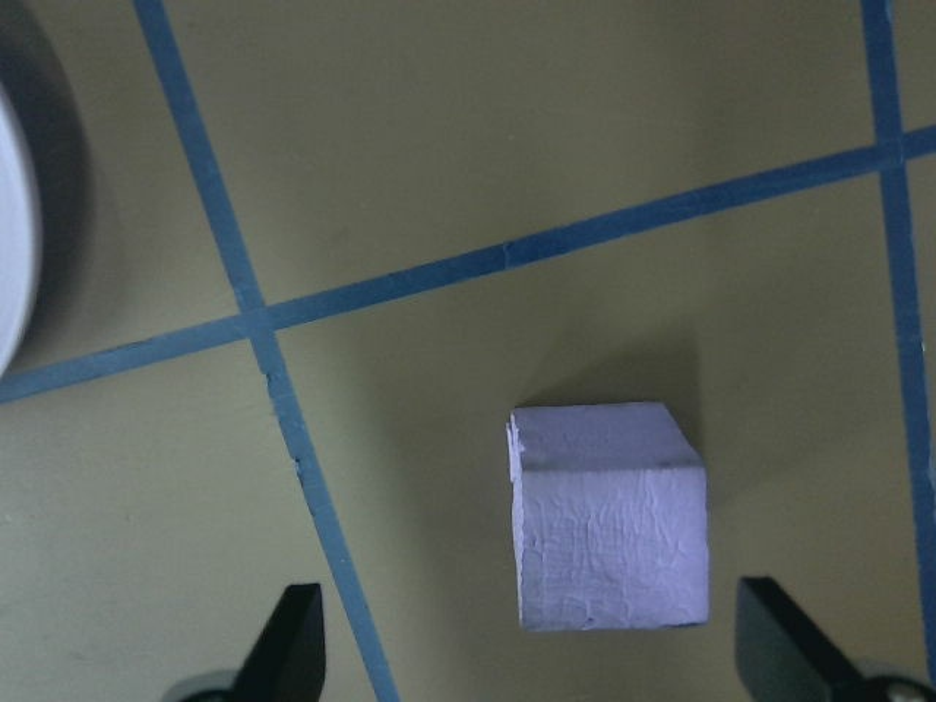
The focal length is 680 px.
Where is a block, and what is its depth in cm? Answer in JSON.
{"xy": [609, 516], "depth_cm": 21.2}
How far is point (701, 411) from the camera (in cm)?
26.5
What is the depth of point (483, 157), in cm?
24.1
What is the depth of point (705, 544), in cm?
21.3
